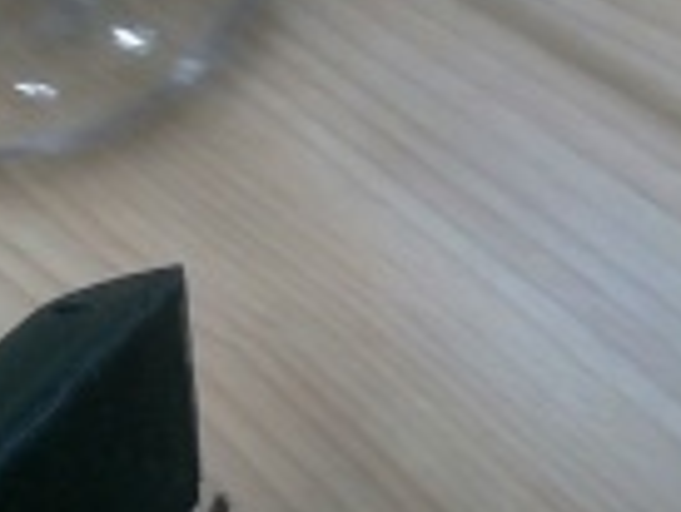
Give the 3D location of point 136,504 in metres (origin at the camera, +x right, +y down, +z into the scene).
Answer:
(-0.015, 0.019, 0.085)

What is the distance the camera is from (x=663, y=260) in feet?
0.443

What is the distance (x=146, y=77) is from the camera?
168 mm

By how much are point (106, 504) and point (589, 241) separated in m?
0.079

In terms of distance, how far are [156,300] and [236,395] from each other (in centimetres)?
5.1

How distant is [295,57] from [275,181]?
0.078 ft

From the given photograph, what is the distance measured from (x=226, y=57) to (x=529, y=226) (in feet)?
0.190

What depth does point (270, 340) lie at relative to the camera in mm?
142

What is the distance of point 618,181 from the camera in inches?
5.65

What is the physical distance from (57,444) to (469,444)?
0.064 metres

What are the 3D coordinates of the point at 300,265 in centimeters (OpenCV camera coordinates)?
(-0.5, 0.1, 14.7)

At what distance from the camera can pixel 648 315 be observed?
5.17 inches

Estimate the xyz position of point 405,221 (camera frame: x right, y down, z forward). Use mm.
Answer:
(9, -5, 148)

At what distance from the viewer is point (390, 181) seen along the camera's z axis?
15.2cm

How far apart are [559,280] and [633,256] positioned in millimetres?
10

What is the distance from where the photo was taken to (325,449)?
0.431 feet

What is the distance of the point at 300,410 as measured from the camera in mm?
135

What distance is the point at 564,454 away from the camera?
4.88 inches
